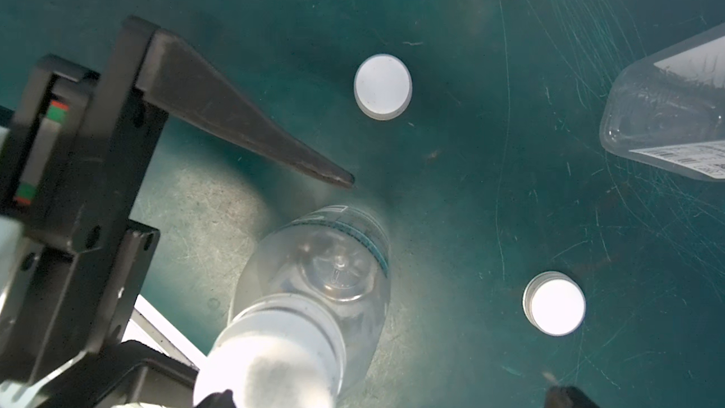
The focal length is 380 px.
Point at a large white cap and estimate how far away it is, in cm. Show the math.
Position in the image: (274, 360)
Edge pixels: (199, 371), (335, 398)
Size in the image = sqrt((335 - 199)**2 + (398 - 371)**2) = 139 px
Physical size ~ 3.8 cm
Depth = focal length * physical size / size in the image = 380 * 3.8 / 139 = 10.4 cm
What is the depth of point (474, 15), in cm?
26.6
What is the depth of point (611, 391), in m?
0.280
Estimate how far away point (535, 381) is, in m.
0.280
